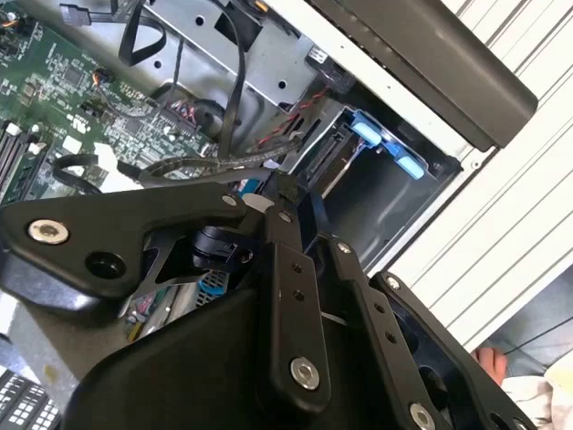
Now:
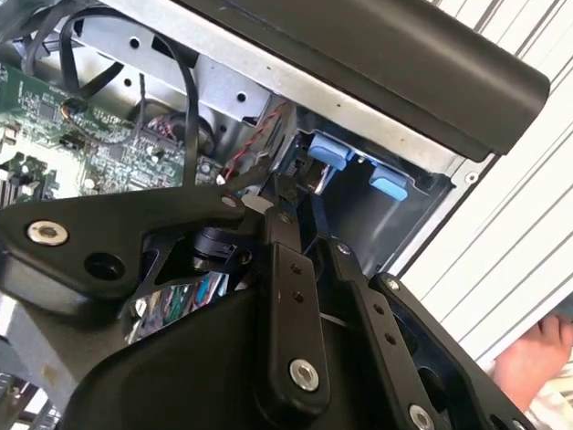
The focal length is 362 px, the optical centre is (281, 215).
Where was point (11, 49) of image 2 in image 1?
[54, 11]
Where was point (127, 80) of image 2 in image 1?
[157, 62]
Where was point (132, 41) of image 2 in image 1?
[198, 19]
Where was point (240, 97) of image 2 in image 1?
[281, 84]
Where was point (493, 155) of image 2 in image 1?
[494, 148]
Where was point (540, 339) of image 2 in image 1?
hidden
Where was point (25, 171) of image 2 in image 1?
[34, 130]
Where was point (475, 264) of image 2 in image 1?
[437, 280]
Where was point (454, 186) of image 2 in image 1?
[462, 169]
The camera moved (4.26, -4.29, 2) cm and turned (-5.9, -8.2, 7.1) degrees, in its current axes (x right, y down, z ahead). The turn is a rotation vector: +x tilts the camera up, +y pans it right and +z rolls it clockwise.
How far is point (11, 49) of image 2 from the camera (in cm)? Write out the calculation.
Same point in image 1: (54, 11)
Lens distortion: small
Without the rotation = (54, 11) rotated by (5.9, 8.2, -7.1) degrees = (85, 5)
Shift in x = 85 − 11 = 74 px
Pixels from centre = 85 − 281 = -196 px
Depth = (focal length × move right − pixels from centre × move ahead) ÷ shift = (362 × 4.26 − (-196) × 2) ÷ 74 = (1542.12 − (-392)) ÷ 74 = 1934.12 ÷ 74 = 26.1 cm
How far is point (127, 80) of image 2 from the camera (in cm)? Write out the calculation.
Same point in image 1: (157, 62)
Lens distortion: small
Without the rotation = (157, 62) rotated by (5.9, 8.2, -7.1) degrees = (188, 37)
Shift in x = 188 − 127 = 61 px
Pixels from centre = 188 − 281 = -93 px
Depth = (focal length × move right − pixels from centre × move ahead) ÷ shift = (362 × 4.26 − (-93) × 2) ÷ 61 = (1542.12 − (-186)) ÷ 61 = 1728.12 ÷ 61 = 28.3 cm
